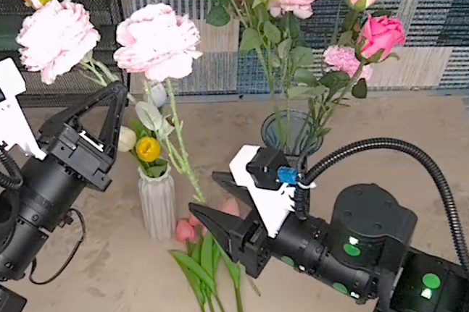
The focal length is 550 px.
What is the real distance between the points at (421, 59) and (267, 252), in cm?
82.3
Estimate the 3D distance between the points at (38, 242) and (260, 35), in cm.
46.4
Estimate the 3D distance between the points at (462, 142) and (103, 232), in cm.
76.1
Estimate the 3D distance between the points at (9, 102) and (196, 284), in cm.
56.1
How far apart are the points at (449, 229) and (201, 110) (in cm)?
76.5
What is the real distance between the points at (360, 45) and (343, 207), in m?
0.284
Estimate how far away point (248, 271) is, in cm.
57.5
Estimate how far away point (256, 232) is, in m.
0.566
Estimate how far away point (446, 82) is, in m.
1.260
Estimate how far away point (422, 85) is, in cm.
126.6
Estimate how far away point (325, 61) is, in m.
0.791
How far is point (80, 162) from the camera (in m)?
0.472
